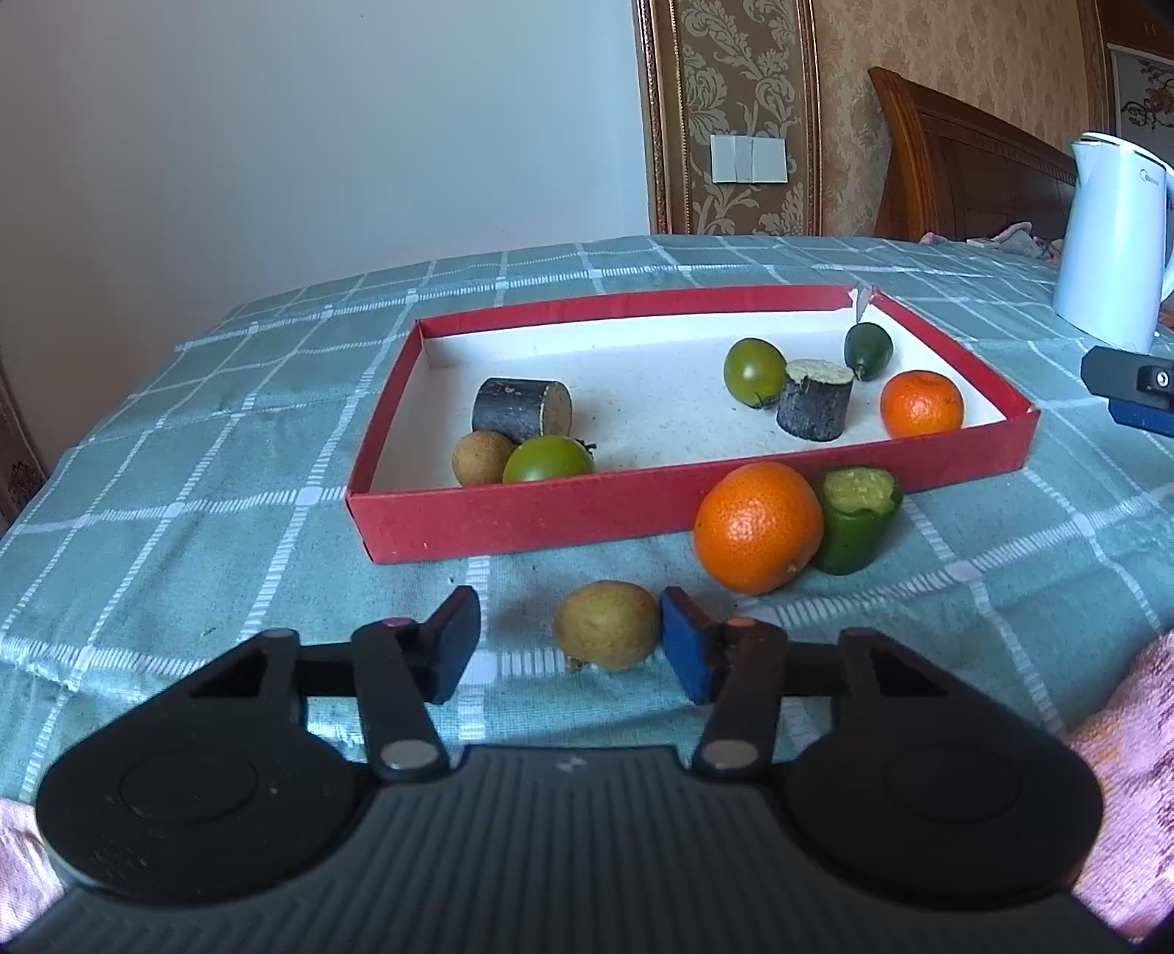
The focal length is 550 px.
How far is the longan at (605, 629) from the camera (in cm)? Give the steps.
True size ≈ 2.5 cm
Endpoints: (602, 669), (610, 580)
Size in pixels = √((610 − 602)² + (669 − 580)²) = 89 px
Distance = focal length × true size ÷ size in pixels = 550 × 2.5 ÷ 89 = 15.4 cm
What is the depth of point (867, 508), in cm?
16.2
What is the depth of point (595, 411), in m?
0.278
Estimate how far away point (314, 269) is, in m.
0.754
